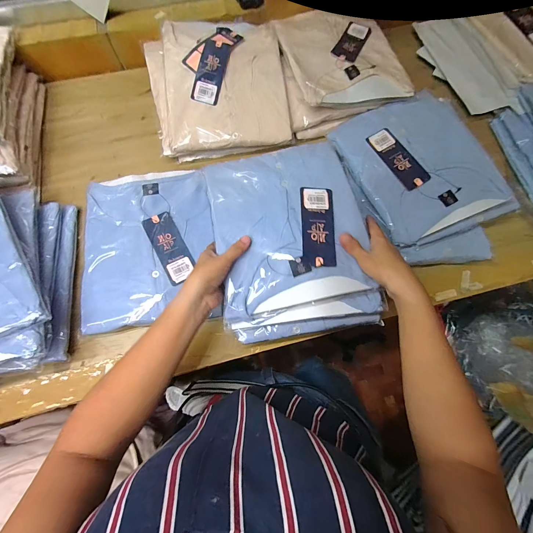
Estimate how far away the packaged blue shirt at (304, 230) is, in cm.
38.2
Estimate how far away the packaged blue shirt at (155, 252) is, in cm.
42.2
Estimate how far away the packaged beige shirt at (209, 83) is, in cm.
48.2
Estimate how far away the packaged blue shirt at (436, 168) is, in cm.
44.6
